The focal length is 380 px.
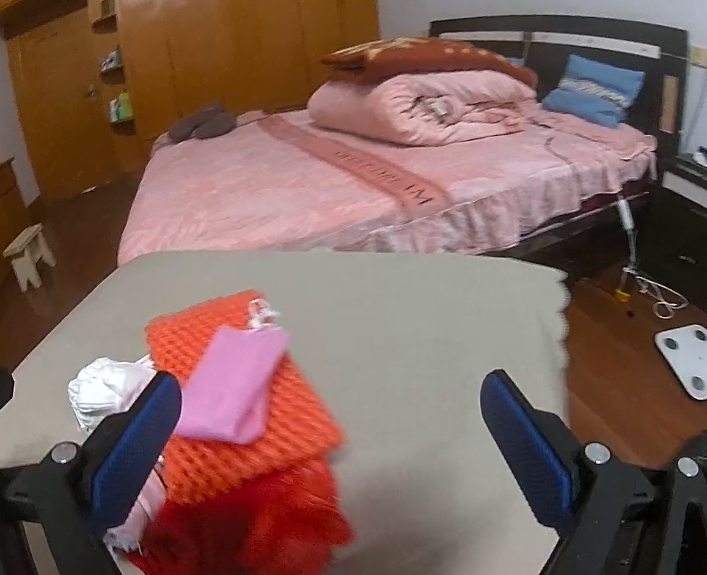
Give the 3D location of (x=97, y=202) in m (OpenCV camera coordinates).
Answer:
(-2.134, -0.700, 2.540)

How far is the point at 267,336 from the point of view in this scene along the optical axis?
0.205 metres

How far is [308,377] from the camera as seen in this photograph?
300 mm

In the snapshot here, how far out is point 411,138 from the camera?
40.02 inches

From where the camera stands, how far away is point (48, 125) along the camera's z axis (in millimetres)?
2377

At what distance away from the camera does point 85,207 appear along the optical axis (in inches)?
98.83

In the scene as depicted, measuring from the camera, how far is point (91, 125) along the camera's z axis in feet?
8.510

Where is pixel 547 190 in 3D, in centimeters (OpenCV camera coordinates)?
(53.8, -26.1, 91.1)

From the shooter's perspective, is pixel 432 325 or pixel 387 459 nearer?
pixel 387 459

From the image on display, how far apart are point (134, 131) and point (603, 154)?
3271 millimetres

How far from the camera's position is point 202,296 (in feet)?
1.313

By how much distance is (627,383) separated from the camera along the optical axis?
796mm

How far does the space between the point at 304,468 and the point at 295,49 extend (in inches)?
130.34

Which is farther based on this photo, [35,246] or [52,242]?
[52,242]

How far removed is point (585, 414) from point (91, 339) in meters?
0.994

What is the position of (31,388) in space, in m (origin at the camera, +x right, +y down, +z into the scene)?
(-0.342, 0.114, 0.279)

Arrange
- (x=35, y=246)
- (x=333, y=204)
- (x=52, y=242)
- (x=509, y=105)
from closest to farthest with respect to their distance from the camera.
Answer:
(x=333, y=204) < (x=509, y=105) < (x=35, y=246) < (x=52, y=242)

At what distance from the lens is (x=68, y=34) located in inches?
80.08

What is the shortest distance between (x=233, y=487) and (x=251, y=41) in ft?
10.644

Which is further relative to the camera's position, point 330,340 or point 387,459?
point 330,340

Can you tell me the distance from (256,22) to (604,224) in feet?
9.507

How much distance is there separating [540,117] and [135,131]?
2.998 metres

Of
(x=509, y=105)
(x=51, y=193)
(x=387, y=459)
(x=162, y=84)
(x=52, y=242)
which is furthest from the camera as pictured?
(x=51, y=193)
